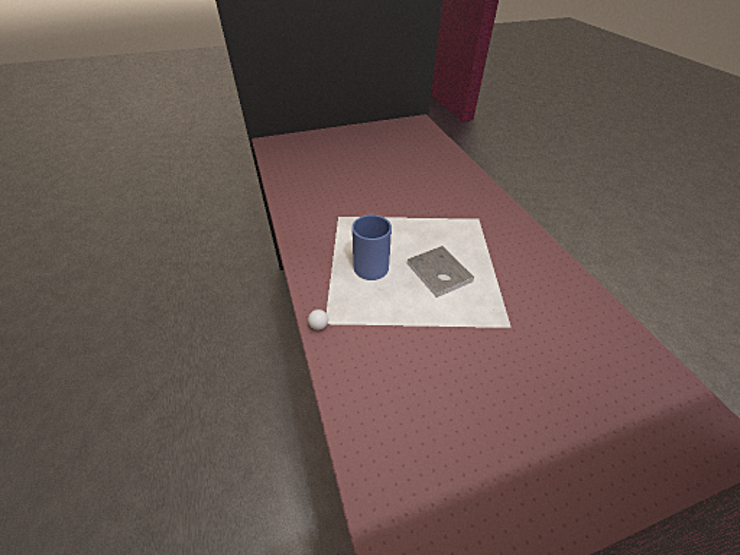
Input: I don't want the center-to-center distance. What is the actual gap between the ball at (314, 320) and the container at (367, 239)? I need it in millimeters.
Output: 134
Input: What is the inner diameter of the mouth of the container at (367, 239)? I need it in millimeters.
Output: 74
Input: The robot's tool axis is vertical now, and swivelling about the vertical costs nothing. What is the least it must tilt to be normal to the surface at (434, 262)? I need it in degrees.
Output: 1
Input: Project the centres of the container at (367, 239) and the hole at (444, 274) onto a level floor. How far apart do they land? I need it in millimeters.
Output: 166
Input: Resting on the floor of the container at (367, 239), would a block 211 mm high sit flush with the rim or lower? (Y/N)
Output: N
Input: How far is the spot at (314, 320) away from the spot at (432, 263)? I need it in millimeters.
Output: 305
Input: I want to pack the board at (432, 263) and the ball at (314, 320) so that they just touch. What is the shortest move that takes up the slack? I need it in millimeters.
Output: 230
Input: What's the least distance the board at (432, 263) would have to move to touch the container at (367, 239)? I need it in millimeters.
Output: 43
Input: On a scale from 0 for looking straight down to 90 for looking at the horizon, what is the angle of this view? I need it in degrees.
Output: 43
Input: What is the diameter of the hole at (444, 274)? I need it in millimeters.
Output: 34
